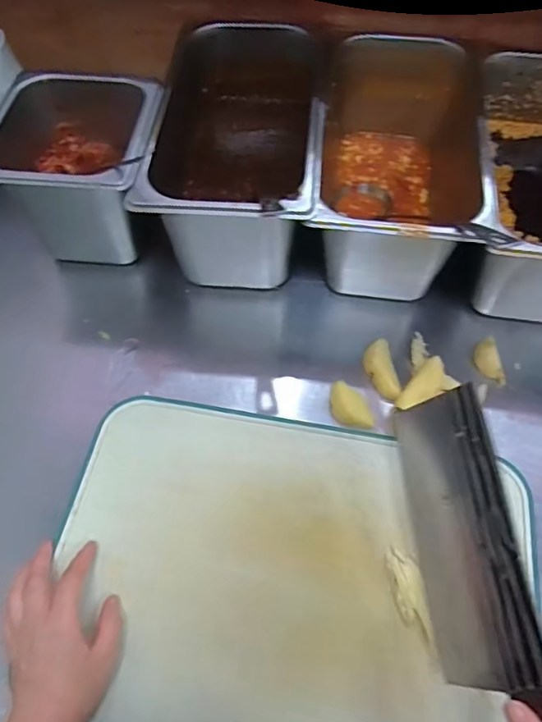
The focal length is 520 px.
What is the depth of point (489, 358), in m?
0.540
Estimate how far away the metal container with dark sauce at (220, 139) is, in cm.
60.6
